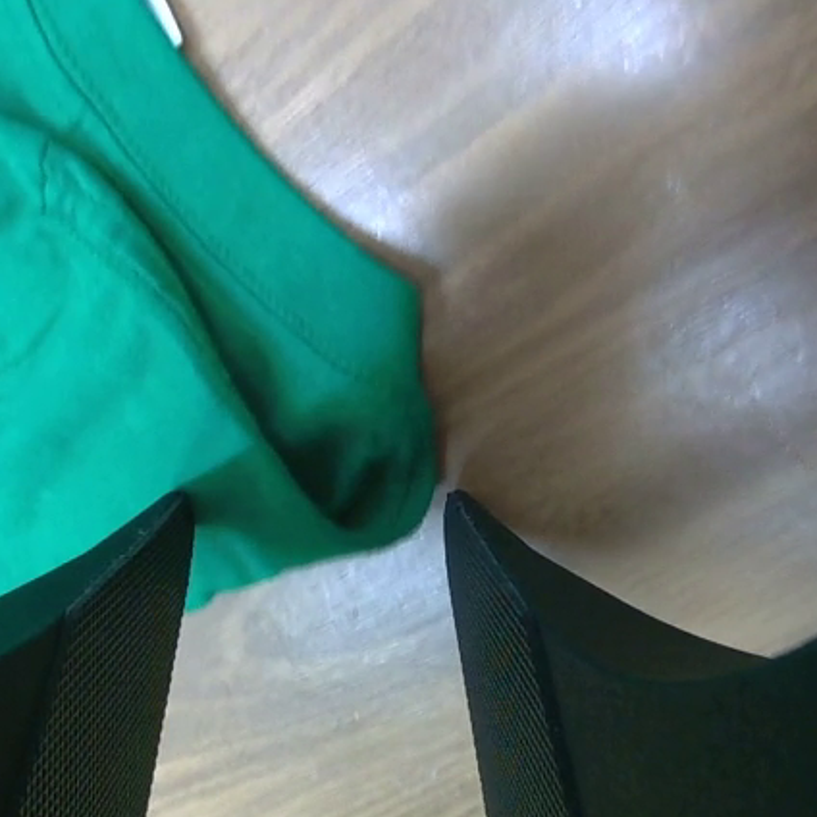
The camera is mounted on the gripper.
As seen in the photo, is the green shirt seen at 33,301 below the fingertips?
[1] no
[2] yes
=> [1]
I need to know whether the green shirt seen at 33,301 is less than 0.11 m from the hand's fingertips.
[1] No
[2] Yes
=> [2]
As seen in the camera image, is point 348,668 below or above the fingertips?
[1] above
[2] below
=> [2]
